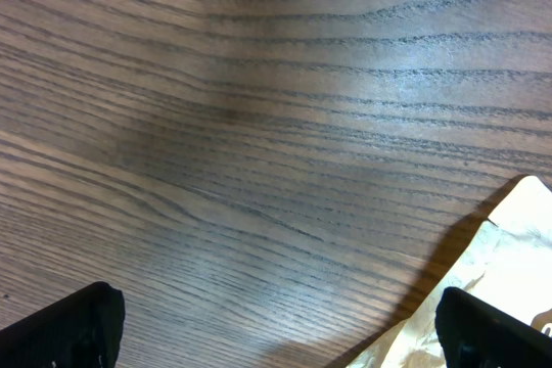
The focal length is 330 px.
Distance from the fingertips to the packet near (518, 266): 5 inches.
